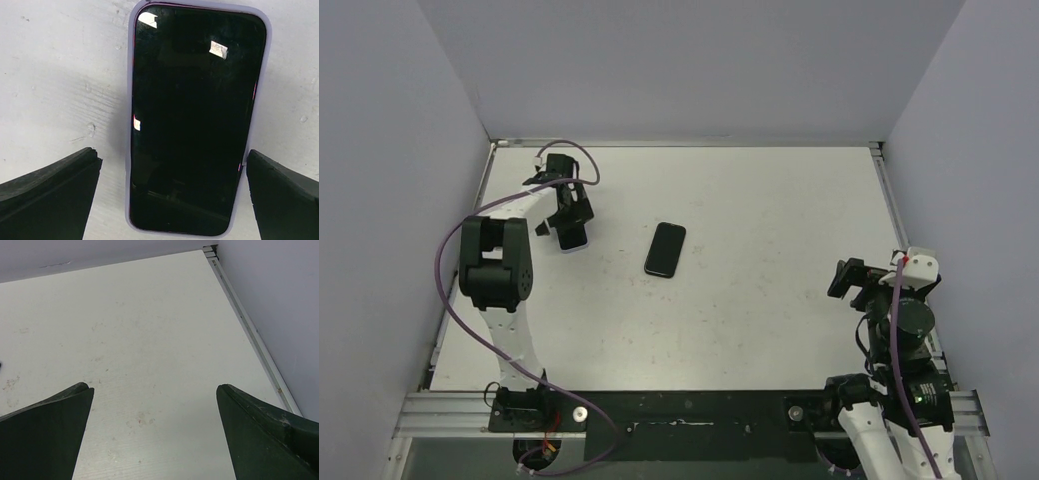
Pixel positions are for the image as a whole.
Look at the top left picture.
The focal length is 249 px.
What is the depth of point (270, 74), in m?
0.146
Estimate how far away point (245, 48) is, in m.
0.131
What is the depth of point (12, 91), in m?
0.161
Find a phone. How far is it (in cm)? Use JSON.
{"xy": [192, 116], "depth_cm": 14.5}
